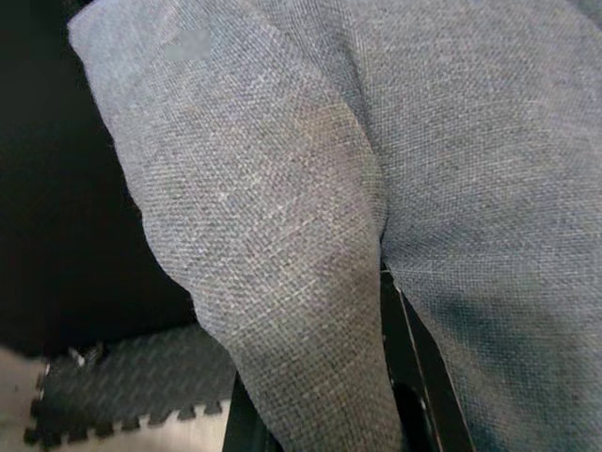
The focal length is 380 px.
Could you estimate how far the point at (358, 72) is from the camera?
82 millimetres
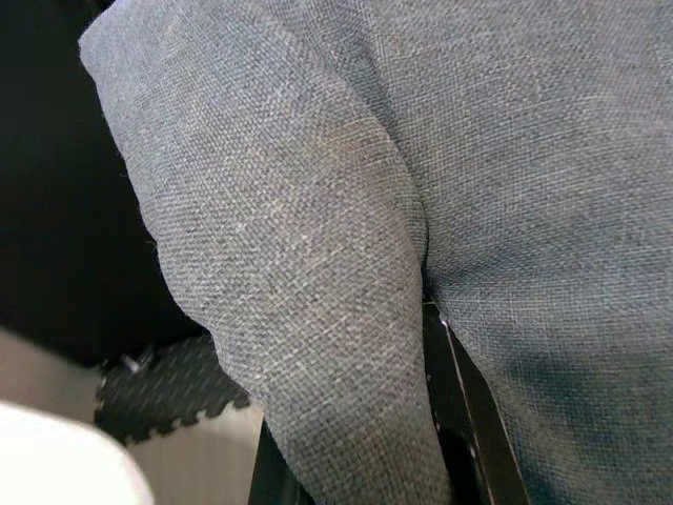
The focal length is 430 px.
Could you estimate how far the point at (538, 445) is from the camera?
82 millimetres
